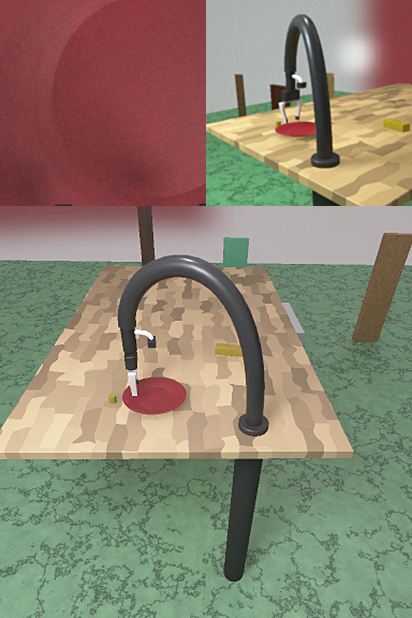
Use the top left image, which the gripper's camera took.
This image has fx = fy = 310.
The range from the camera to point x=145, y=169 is 7.0 in.
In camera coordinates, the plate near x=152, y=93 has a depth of 6.9 in.
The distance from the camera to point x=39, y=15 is 6.7 in.
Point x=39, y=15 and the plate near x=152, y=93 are 3.0 in apart.
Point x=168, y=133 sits 6.9 in from the camera.
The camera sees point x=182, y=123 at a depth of 6.9 in.
